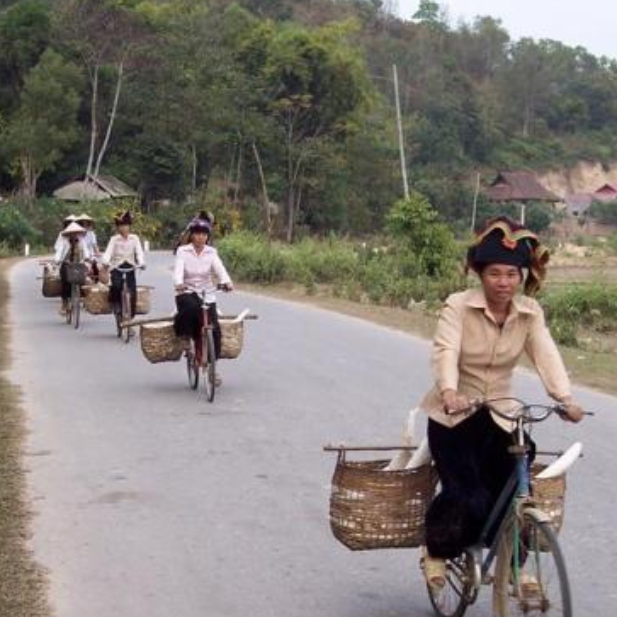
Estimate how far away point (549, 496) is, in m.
5.37
